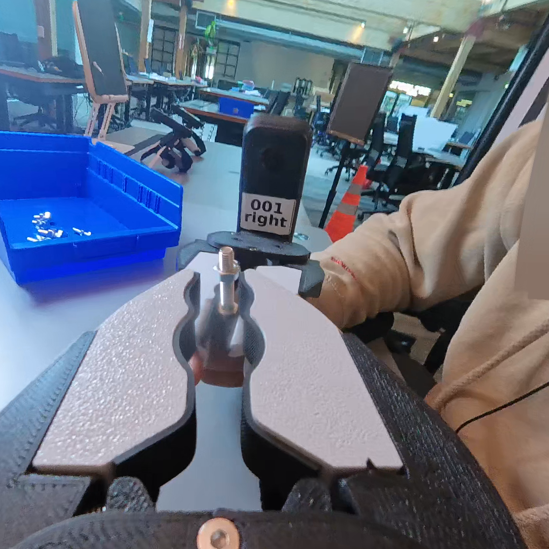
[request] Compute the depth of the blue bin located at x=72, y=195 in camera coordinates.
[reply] About 595 mm
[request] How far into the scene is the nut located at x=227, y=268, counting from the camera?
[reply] About 150 mm
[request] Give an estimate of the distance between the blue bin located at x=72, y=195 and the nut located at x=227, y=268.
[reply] About 579 mm
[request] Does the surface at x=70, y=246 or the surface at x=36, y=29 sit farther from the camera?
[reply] The surface at x=36, y=29
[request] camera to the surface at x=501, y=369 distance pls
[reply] About 303 mm
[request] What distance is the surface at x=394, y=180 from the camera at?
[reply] About 3528 mm
